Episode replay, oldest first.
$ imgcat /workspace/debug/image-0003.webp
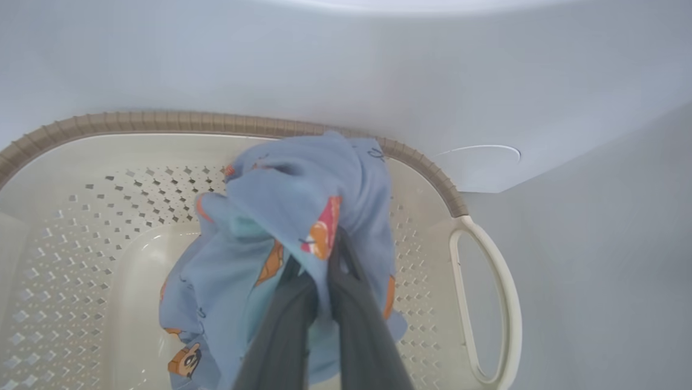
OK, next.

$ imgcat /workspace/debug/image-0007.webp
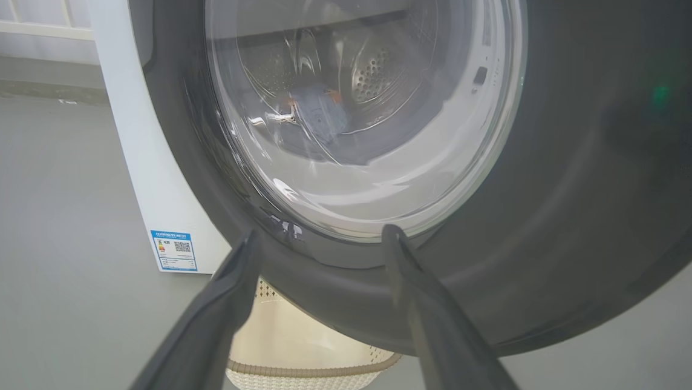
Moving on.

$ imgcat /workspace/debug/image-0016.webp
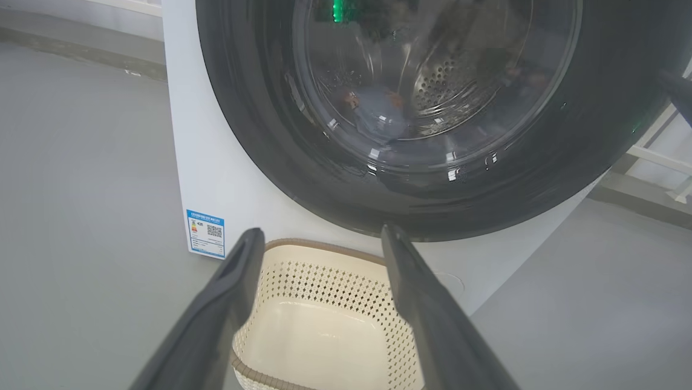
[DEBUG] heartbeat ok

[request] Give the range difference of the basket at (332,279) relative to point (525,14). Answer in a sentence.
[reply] The additional distance from the camera to the basket at (332,279), beyond point (525,14), is 0.238m.
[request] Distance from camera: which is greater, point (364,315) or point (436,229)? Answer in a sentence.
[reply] Between point (364,315) and point (436,229), the object deeper in the scene is point (364,315).
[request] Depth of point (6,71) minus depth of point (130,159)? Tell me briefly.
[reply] Relative to point (130,159), point (6,71) is further back by 0.110m.
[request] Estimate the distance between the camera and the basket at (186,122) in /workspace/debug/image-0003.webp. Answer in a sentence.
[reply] Measured from the camera, the basket at (186,122) in /workspace/debug/image-0003.webp is 0.180m away.
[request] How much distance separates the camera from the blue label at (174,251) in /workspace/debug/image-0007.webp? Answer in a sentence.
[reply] The blue label at (174,251) in /workspace/debug/image-0007.webp appears at a camera distance of 0.515m.
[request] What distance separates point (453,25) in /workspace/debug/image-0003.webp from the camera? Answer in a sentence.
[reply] The estimated depth of point (453,25) in /workspace/debug/image-0003.webp from the camera is 0.146m.
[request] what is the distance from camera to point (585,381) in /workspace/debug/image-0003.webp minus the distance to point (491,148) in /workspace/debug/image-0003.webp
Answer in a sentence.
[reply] The additional distance from the camera to point (585,381) in /workspace/debug/image-0003.webp, beyond point (491,148) in /workspace/debug/image-0003.webp, is 0.057m.
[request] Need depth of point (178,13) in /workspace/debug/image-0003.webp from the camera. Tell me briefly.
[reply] From the lens, point (178,13) in /workspace/debug/image-0003.webp is about 0.118m away.
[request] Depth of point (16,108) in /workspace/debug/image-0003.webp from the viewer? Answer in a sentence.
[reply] By my estimate, point (16,108) in /workspace/debug/image-0003.webp is 0.148m from the camera.
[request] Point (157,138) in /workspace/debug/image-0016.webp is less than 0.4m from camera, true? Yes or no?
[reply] No
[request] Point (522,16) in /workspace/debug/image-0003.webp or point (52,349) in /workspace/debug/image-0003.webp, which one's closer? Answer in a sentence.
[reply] In the comparison between point (52,349) in /workspace/debug/image-0003.webp and point (522,16) in /workspace/debug/image-0003.webp, the closer to the camera is point (522,16) in /workspace/debug/image-0003.webp.
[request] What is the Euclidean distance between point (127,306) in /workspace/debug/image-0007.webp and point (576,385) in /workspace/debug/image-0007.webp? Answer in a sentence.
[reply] As the crow flies, point (127,306) in /workspace/debug/image-0007.webp to point (576,385) in /workspace/debug/image-0007.webp is 0.815m.
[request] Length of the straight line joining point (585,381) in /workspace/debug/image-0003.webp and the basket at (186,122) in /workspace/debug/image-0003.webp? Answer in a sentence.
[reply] The distance from point (585,381) in /workspace/debug/image-0003.webp to the basket at (186,122) in /workspace/debug/image-0003.webp is 0.495m.
